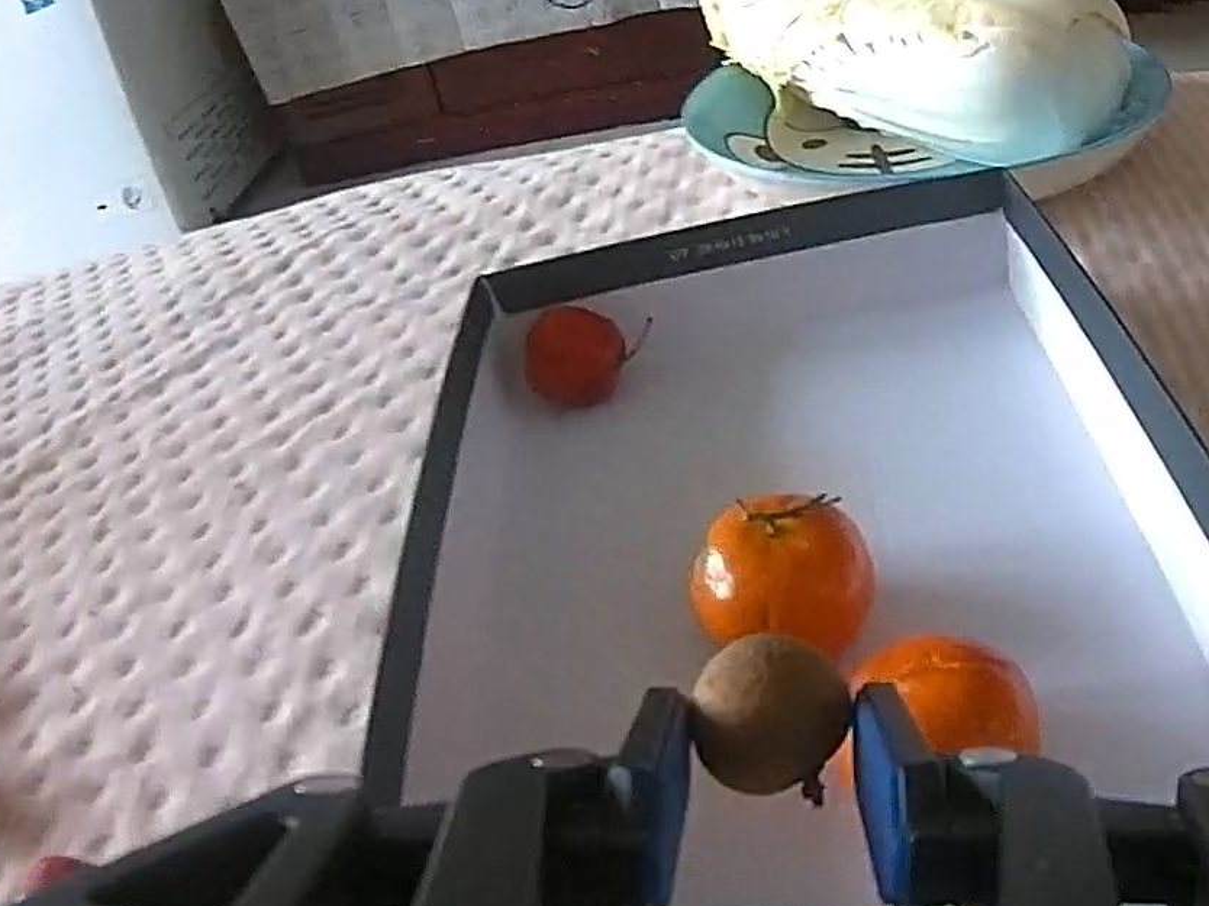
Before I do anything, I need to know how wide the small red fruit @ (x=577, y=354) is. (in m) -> about 0.033 m
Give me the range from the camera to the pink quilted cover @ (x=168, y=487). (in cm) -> about 34.5 cm
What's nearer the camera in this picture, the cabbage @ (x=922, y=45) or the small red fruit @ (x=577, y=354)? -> the small red fruit
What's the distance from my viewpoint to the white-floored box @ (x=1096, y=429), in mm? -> about 277 mm
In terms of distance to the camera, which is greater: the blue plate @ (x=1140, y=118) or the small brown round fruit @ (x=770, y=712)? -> the blue plate
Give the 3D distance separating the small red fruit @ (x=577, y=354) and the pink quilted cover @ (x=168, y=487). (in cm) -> about 16.6 cm
